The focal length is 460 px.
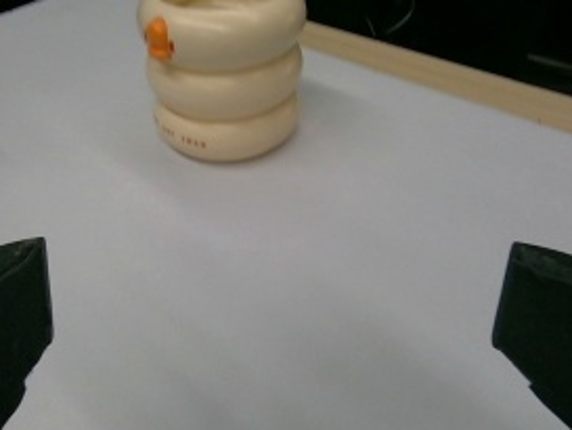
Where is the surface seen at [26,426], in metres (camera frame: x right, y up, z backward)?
(-0.109, -0.089, -0.178)

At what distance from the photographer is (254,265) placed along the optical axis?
0.808ft

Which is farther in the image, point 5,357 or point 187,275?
point 187,275

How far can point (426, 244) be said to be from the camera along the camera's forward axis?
263mm

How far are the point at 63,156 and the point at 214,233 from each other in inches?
5.34

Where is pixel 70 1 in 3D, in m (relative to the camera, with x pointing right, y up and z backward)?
(-0.256, 0.255, -0.512)

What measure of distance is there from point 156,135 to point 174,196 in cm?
7.0

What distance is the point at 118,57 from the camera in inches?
16.22

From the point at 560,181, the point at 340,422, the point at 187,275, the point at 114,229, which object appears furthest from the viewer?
the point at 560,181

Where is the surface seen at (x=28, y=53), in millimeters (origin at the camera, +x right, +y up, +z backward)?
(-252, 159, -417)

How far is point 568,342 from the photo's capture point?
0.244ft

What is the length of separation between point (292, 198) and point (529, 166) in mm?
156

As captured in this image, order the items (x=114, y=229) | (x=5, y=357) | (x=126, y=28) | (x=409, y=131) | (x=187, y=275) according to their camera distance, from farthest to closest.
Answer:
(x=126, y=28), (x=409, y=131), (x=114, y=229), (x=187, y=275), (x=5, y=357)

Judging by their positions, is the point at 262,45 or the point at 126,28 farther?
the point at 126,28

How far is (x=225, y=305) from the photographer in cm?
22.7

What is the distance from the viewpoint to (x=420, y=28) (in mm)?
1646

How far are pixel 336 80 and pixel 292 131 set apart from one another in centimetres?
9.6

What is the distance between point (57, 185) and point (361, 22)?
142.7 centimetres

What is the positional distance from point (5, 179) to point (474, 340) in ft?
0.971

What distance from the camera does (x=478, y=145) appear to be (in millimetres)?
330

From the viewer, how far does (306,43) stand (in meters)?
0.481

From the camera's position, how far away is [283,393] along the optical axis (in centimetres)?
19.7
